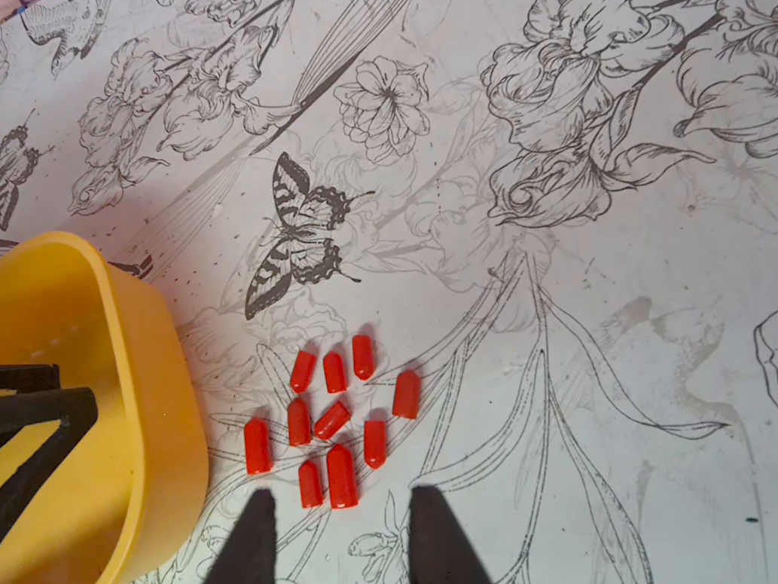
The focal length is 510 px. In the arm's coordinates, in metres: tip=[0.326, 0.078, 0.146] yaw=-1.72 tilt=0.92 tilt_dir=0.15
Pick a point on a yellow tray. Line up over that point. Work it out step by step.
Yellow tray: at (51, 304)
Going straight down, the gripper lands at: (465, 484)
Offset right in the image: about -0.218 m
Offset up in the image: about 0.083 m
Image right, in the arm's axes = (cos(yaw), sin(yaw)) = (cos(-1.72), sin(-1.72)) = (-0.149, -0.989)
Image up, in the arm's axes = (-sin(yaw), cos(yaw)) = (0.989, -0.149)
Move = offset right * image right + offset up * image up = -0.218 * (-0.149, -0.989) + 0.083 * (0.989, -0.149) = (0.115, 0.203) m
New position = tip + move = (0.326, 0.078) + (0.115, 0.203) = (0.441, 0.281) m
Distance to move = sqrt(0.115^2 + 0.203^2) = 0.233 m
Lined up to begin with (within 0.02 m)? 0.233 >= 0.02, so no
